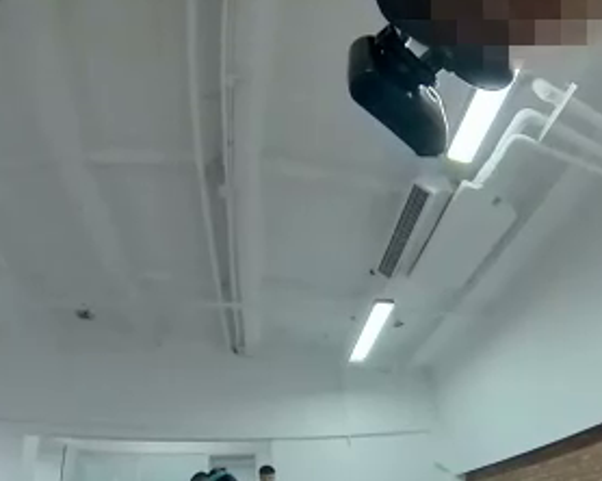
How far is the spot at (x=596, y=456) from the spot at (x=507, y=334)?
a. 1.6 m
b. 2.5 m
c. 3.9 m
a
Need depth of the spot at (x=204, y=375) from the camera.
a. 9.4 m
b. 6.2 m
c. 14.3 m
d. 4.1 m
d
Out of the spot at (x=596, y=456) and the spot at (x=507, y=334), which one is the farther away?
a. the spot at (x=596, y=456)
b. the spot at (x=507, y=334)
b
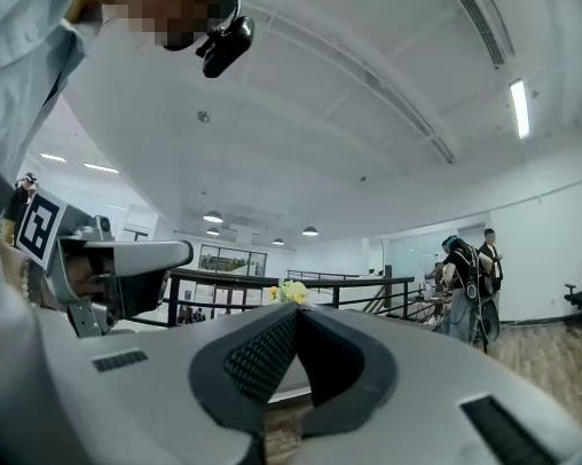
How far is the spot at (x=438, y=140) from the spot at (x=323, y=187)?
a. 3.2 m
b. 1.0 m
c. 5.7 m
d. 1.8 m
a
Need depth of the spot at (x=439, y=140) from the camera.
a. 2.2 m
b. 3.6 m
a
Out of the spot at (x=401, y=105) and the spot at (x=171, y=128), which one is the farther away?
a. the spot at (x=401, y=105)
b. the spot at (x=171, y=128)
b
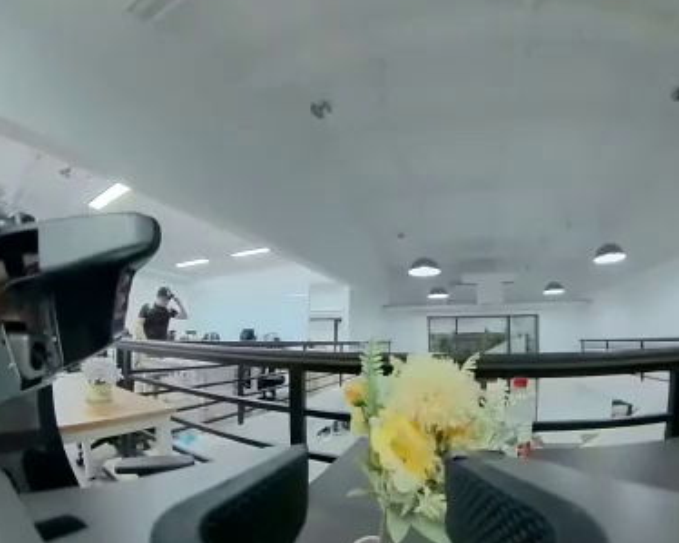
How far is the spot at (x=540, y=244) from the spot at (x=240, y=414)?
a. 12.0 m
b. 6.4 m
b
Need depth of the spot at (x=476, y=97) from the camera.
a. 6.6 m
b. 2.5 m
c. 4.1 m
b
Out of the spot at (x=483, y=242) and the spot at (x=240, y=414), which one is the farther away?
a. the spot at (x=483, y=242)
b. the spot at (x=240, y=414)
a
